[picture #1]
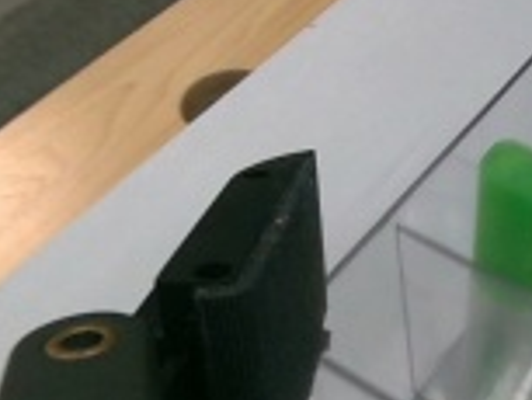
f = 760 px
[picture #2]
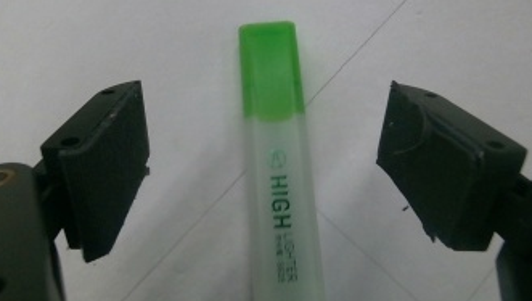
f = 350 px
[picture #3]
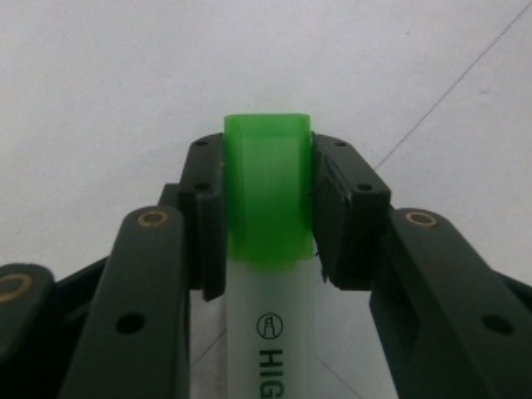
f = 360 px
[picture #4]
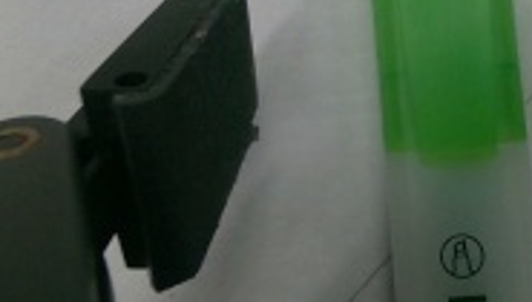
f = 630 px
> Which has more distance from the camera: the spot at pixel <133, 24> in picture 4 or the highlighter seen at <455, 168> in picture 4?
The spot at pixel <133, 24> in picture 4.
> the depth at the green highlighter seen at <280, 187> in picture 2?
126mm.
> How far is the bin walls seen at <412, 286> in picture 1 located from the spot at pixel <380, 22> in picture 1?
232mm.
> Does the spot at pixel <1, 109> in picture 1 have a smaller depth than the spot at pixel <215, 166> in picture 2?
No.
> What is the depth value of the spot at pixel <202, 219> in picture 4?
87mm.
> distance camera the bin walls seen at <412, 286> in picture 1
208mm.
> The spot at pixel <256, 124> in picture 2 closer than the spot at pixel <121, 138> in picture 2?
No.
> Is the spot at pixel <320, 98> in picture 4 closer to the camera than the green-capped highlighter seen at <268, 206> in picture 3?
No.
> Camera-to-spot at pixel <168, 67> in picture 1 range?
441mm.
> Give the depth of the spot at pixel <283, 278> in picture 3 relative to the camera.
89mm.
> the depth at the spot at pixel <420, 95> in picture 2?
96mm.
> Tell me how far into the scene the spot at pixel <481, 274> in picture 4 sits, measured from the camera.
96mm.
